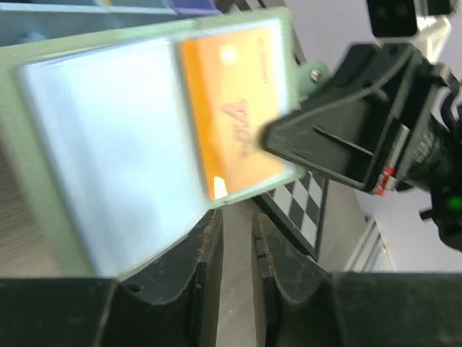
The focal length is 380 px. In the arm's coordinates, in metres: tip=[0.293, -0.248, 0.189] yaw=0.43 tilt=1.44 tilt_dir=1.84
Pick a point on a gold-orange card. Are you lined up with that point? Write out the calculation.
Gold-orange card: at (227, 59)
Where the gripper would land, going straight down: (154, 242)
Error right in the image: about -0.001 m
Error up in the image: about 0.087 m
Image right, in the arm's axes = (cos(yaw), sin(yaw)) = (cos(0.43), sin(0.43)) = (0.909, 0.417)
Image up, in the arm's axes = (-sin(yaw), cos(yaw)) = (-0.417, 0.909)
Move = error right * image right + error up * image up = -0.001 * (0.909, 0.417) + 0.087 * (-0.417, 0.909) = (-0.037, 0.079) m
Target = tip + move = (0.293, -0.248) + (-0.037, 0.079) = (0.256, -0.169) m
Length of the move = sqrt((-0.037)^2 + 0.079^2) = 0.087 m
Lined up (within 0.02 m)? 0.087 >= 0.02, so no
